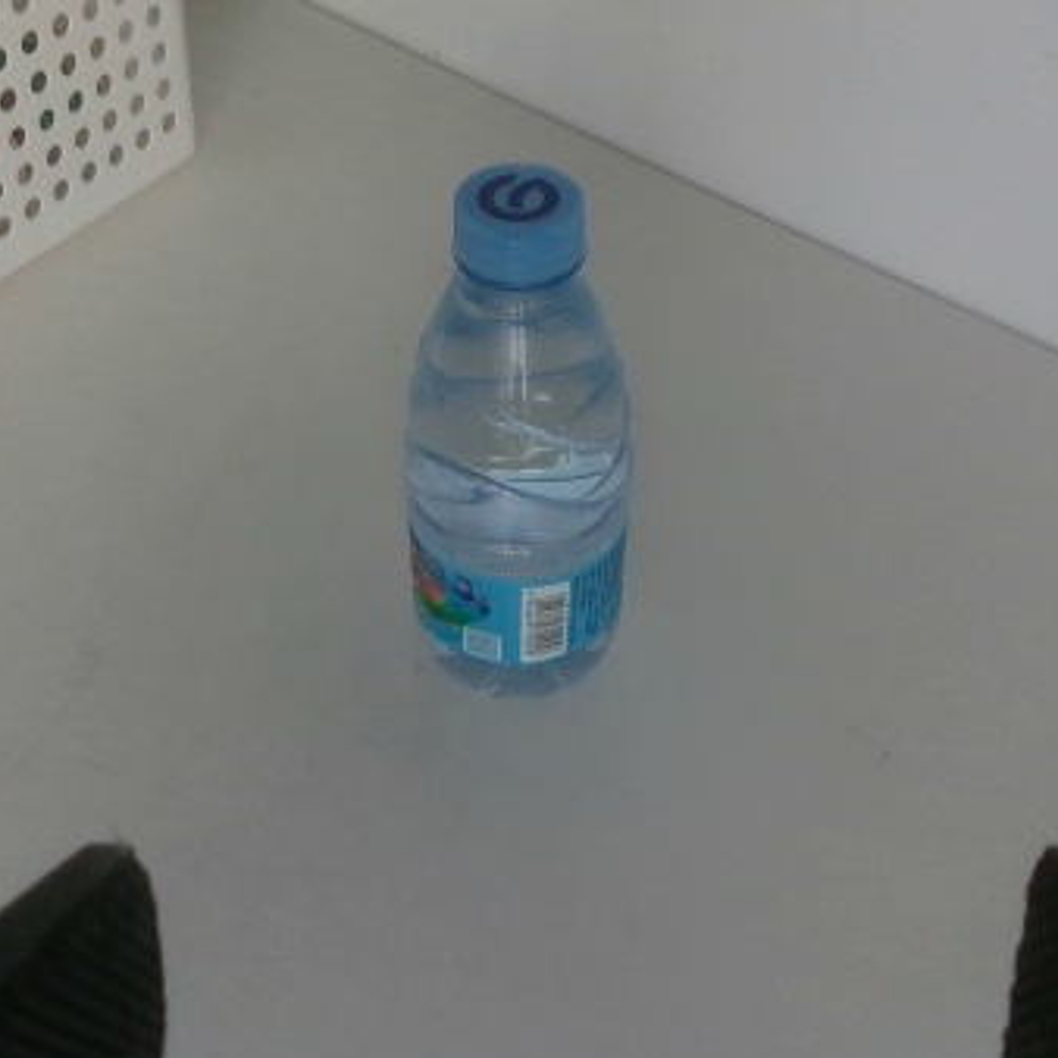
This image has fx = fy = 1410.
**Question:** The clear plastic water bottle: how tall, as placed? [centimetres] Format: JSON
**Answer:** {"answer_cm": 16.2}

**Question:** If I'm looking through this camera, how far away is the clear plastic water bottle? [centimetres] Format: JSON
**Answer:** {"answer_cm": 36.2}

